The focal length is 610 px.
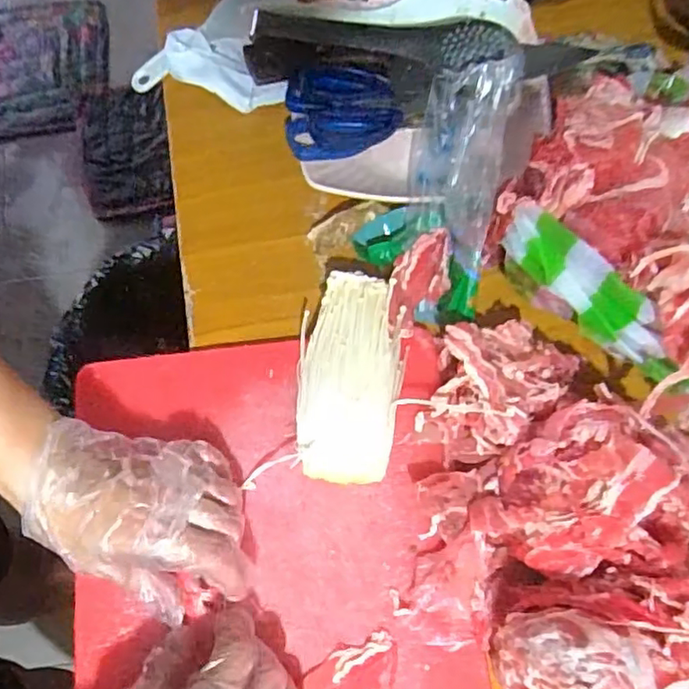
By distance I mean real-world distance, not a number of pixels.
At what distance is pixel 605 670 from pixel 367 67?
0.469 meters

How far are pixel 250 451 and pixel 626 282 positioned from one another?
0.892 ft

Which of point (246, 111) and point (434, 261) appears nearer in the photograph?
point (434, 261)

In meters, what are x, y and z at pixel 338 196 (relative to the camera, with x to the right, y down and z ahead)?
(-0.006, -0.121, 0.525)

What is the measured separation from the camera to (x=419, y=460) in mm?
441

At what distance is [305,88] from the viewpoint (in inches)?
21.20

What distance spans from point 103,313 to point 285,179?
0.385 m

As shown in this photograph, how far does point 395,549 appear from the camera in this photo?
1.370 ft

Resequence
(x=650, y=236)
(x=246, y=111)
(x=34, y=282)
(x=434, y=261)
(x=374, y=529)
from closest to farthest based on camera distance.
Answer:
(x=650, y=236) → (x=374, y=529) → (x=434, y=261) → (x=246, y=111) → (x=34, y=282)

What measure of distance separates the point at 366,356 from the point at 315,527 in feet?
0.413

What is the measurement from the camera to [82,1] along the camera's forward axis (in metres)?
1.563

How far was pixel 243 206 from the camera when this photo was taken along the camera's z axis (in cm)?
53.2

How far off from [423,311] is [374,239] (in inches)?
2.78

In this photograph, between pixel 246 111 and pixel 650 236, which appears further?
pixel 246 111

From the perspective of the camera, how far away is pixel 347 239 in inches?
19.92

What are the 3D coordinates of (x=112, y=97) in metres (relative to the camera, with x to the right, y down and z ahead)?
(-0.535, -0.562, 1.448)

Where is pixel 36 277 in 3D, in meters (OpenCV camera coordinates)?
(-0.676, -0.145, 1.331)

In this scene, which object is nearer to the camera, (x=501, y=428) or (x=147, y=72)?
(x=501, y=428)

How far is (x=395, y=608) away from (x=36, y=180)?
1.349 metres

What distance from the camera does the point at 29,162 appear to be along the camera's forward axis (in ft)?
4.640

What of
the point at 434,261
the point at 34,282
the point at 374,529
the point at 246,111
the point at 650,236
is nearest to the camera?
the point at 650,236

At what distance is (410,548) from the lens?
41.7 centimetres

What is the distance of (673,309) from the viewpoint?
365 mm
